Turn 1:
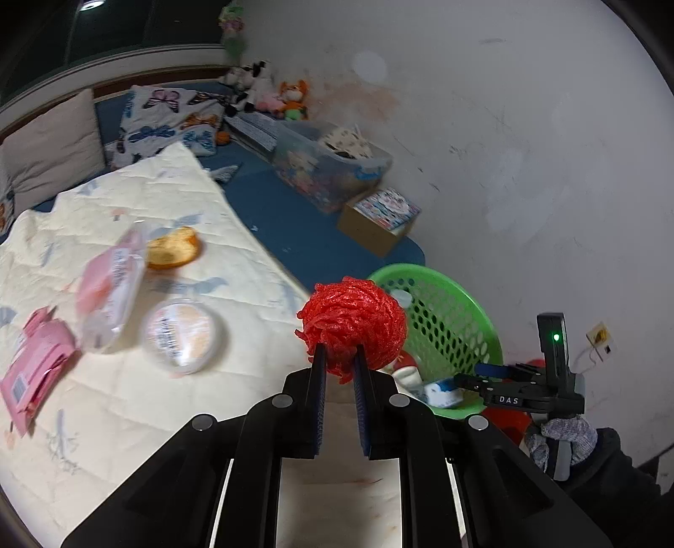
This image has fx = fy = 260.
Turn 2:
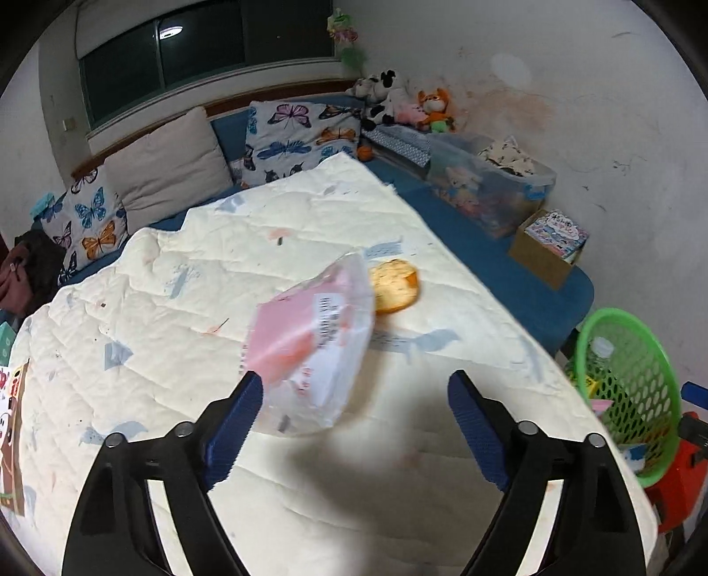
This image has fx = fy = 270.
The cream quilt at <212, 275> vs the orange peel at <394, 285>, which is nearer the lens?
The orange peel

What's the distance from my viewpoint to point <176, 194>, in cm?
Approx. 100.6 cm

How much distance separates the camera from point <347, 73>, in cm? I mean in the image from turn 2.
Approx. 152.3 cm

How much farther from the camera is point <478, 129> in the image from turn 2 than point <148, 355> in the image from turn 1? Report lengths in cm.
72.5 cm

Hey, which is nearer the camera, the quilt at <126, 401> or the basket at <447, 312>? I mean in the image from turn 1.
The quilt

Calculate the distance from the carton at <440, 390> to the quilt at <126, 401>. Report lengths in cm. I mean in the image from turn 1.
Approx. 37.5 cm

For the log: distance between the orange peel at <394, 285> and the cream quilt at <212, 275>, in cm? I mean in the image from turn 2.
Approx. 19.5 cm

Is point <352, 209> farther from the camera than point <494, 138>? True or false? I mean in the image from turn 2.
False

